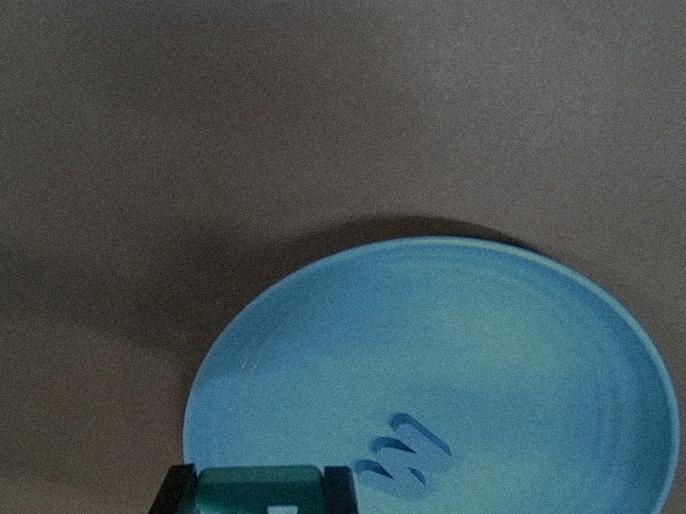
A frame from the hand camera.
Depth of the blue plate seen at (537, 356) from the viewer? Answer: 0.243 m
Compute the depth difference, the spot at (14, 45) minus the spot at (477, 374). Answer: -0.038 m
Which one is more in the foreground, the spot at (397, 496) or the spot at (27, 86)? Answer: The spot at (27, 86)
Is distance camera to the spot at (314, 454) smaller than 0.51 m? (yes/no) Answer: Yes
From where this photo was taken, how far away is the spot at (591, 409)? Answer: 0.248 m
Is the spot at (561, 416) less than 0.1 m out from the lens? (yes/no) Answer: No
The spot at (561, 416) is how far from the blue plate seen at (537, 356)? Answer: 0.032 m
